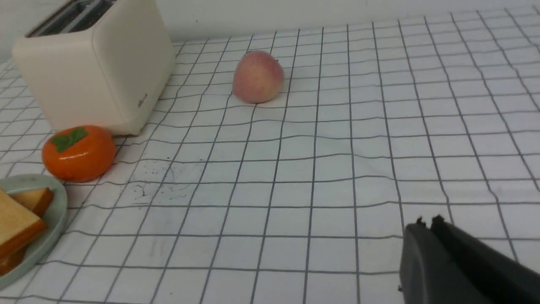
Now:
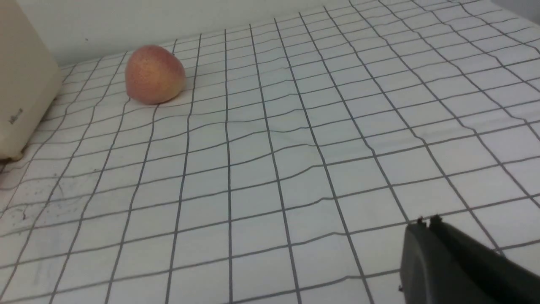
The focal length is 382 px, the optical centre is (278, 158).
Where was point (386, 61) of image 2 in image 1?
[477, 98]
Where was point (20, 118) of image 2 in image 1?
[144, 102]
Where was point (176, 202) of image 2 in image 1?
[266, 208]
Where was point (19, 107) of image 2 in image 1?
[145, 92]
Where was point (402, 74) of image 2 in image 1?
[491, 117]
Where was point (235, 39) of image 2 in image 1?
[331, 42]
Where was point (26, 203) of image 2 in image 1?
[145, 181]
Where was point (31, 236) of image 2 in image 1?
[148, 212]
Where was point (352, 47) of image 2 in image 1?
[446, 74]
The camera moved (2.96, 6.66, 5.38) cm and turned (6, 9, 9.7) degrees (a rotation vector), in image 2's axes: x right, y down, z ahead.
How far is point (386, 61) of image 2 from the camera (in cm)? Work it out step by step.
Same point in image 1: (477, 98)
Lens distortion: small
Corrected for the turn = (477, 98) rotated by (-6, -9, -9.7) degrees = (396, 116)
Disparity in y = 116 - 61 = 55 px
Pixels from centre = 116 - 158 = -42 px
Depth = (focal length * move down - pixels from centre * move ahead) / disparity = (382 * 6.66 - (-42) * 5.38) / 55 = (2544.12 - (-225.96)) / 55 = 2770.08 / 55 = 50.4 cm
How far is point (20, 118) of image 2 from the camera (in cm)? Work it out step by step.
Same point in image 1: (144, 102)
Lens distortion: small
Corrected for the turn = (144, 102) rotated by (-6, -9, -9.7) degrees = (69, 170)
Disparity in y = 170 - 118 = 52 px
Pixels from centre = 170 - 158 = 12 px
Depth = (focal length * move down - pixels from centre * move ahead) / disparity = (382 * 6.66 - 12 * 5.38) / 52 = (2544.12 - 64.56) / 52 = 2479.56 / 52 = 47.7 cm
